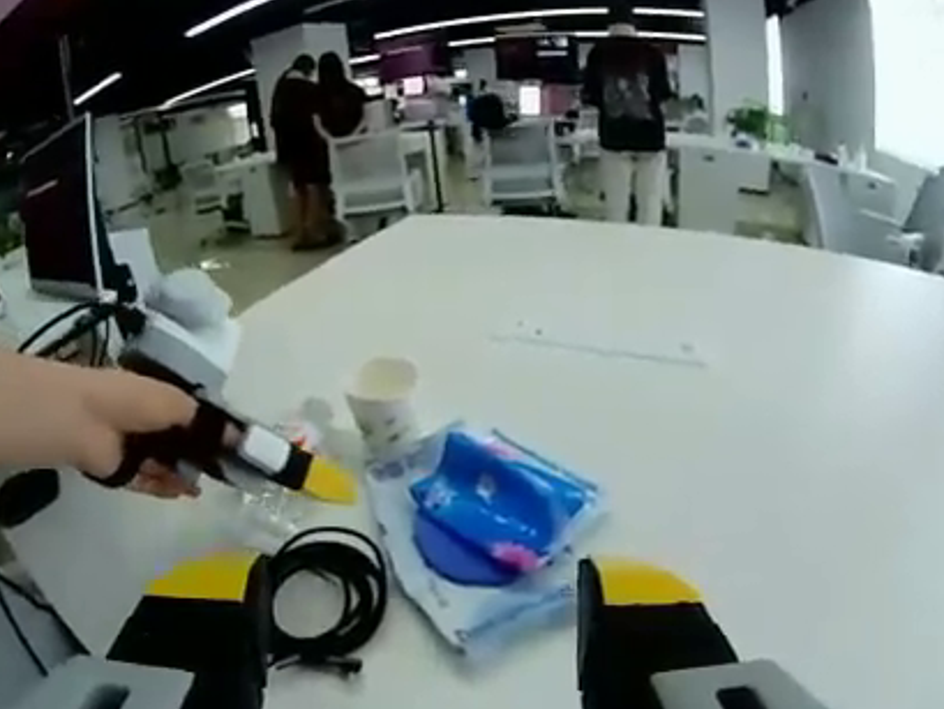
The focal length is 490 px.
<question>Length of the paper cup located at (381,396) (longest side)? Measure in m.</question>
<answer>Probably 0.091 m.</answer>
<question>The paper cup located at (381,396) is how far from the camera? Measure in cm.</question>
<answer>Maybe 45.0 cm.</answer>
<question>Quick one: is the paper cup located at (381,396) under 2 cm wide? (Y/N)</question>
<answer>N</answer>
